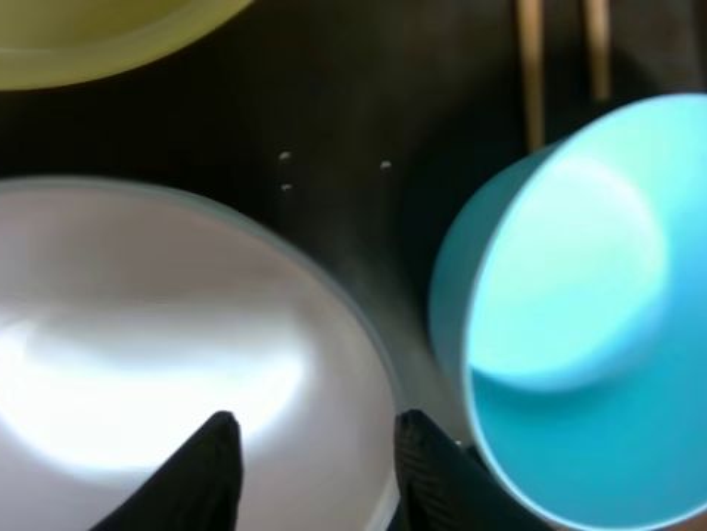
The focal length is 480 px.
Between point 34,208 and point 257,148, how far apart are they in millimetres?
62

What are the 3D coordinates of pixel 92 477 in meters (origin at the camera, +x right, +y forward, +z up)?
(-0.079, 0.137, -0.064)

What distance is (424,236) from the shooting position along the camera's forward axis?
0.156m

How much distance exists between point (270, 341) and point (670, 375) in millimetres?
135

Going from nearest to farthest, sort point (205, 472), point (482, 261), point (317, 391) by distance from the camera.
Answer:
1. point (205, 472)
2. point (482, 261)
3. point (317, 391)

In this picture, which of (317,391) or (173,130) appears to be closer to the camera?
(173,130)

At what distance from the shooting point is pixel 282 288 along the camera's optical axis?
0.145m

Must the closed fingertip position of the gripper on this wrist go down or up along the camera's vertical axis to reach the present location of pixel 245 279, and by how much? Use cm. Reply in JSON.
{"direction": "up", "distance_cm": 3.0}

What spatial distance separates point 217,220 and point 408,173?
2.39 inches

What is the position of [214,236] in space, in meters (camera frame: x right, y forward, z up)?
(-0.040, 0.136, 0.008)

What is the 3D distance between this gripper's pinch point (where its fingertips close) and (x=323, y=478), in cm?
6.9

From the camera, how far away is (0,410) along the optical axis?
128mm

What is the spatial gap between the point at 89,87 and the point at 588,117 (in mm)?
155

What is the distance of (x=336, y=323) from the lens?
152mm

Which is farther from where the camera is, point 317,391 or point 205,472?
point 317,391

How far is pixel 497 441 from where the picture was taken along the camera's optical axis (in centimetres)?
14.8

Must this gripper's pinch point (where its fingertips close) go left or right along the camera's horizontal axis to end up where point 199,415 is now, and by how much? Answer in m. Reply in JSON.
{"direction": "left", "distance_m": 0.039}

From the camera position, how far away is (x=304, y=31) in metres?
0.136

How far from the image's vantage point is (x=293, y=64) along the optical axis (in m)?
0.137

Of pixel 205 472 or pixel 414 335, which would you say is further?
pixel 414 335

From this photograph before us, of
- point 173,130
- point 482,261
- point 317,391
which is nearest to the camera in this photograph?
point 482,261

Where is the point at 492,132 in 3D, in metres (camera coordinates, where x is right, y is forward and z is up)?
(0.044, 0.157, 0.043)

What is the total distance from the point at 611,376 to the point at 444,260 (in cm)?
8.2

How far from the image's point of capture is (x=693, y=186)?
15.4cm

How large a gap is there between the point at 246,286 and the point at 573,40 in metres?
0.131

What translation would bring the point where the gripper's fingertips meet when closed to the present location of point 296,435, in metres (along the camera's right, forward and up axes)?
(-0.009, 0.057, -0.021)

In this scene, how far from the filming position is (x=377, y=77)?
14.4 centimetres
